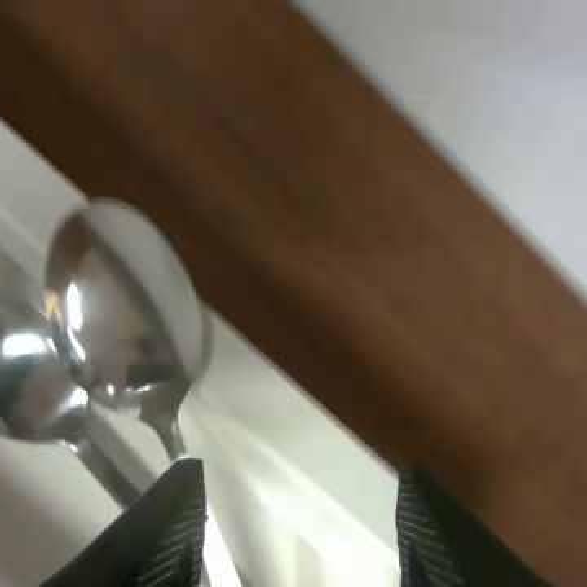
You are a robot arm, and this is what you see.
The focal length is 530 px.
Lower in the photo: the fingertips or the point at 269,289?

the fingertips

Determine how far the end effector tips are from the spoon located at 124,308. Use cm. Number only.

8.6

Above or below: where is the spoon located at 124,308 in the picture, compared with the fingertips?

above

